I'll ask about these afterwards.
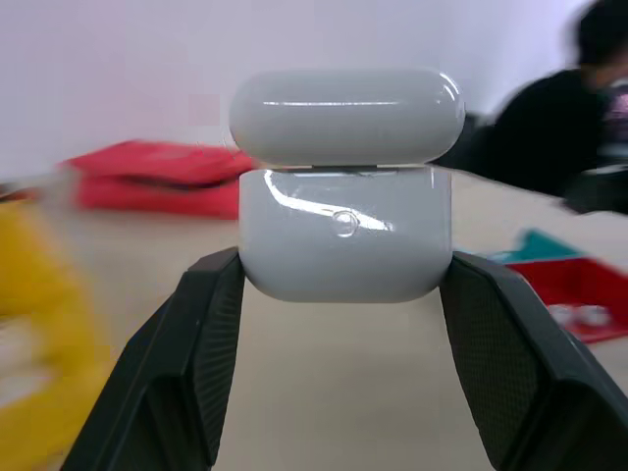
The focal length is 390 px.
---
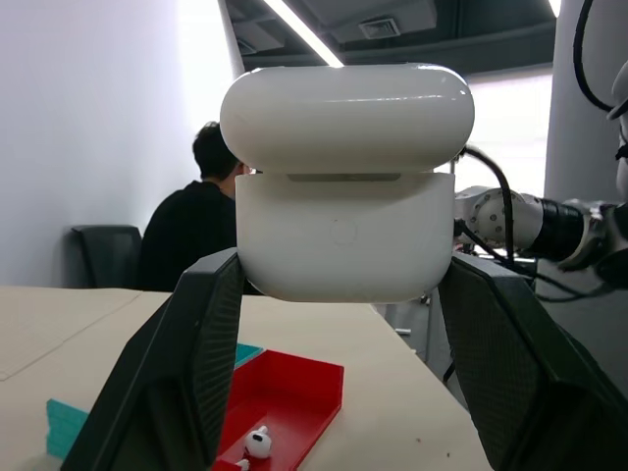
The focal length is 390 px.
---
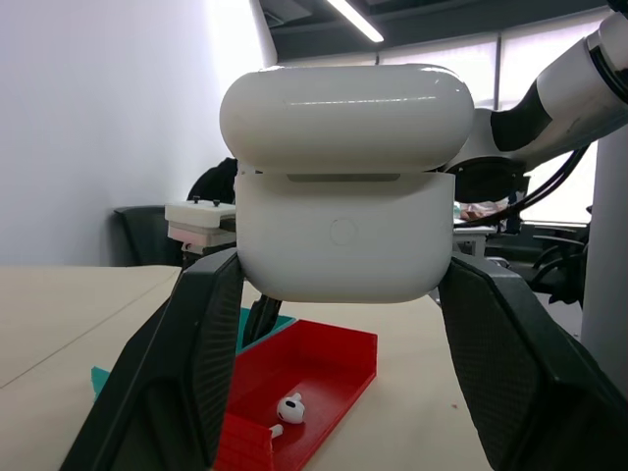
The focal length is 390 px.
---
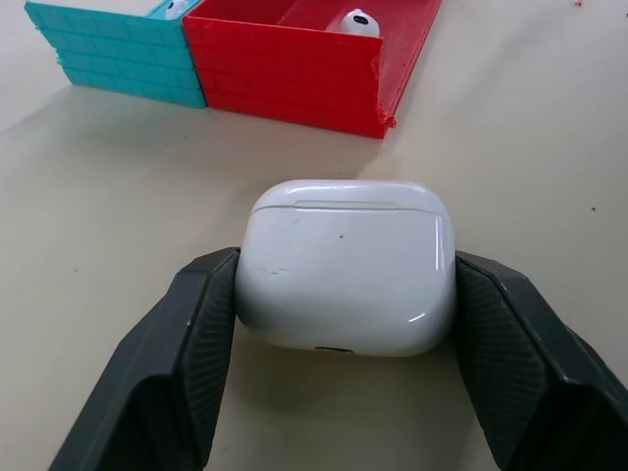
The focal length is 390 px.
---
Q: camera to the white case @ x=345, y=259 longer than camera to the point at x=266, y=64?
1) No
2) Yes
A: 1
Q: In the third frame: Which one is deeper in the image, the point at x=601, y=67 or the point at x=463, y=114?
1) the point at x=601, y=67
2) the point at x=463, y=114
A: 1
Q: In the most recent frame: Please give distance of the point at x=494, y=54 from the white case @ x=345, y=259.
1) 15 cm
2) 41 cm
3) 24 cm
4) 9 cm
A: 1
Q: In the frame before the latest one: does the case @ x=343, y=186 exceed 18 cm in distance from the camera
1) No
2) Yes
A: 1
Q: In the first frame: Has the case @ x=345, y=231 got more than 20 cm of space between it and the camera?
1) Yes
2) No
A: 2
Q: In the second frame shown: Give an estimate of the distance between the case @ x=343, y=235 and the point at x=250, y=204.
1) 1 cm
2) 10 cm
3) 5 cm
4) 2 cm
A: 4
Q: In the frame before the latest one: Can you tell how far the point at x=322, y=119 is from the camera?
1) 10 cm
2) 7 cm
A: 2
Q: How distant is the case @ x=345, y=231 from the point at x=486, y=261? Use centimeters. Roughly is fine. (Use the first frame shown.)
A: 3 cm
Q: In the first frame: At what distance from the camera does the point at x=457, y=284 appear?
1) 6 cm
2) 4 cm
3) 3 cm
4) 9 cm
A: 4
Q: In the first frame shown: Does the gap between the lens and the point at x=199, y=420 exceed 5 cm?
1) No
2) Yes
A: 2
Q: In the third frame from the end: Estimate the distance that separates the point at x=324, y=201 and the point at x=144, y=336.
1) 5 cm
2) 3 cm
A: 1
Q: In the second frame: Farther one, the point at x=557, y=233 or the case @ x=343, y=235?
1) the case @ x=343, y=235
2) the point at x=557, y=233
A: 2
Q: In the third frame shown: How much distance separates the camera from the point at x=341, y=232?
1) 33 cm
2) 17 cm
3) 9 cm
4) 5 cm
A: 3
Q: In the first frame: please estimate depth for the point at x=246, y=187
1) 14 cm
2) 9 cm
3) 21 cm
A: 2
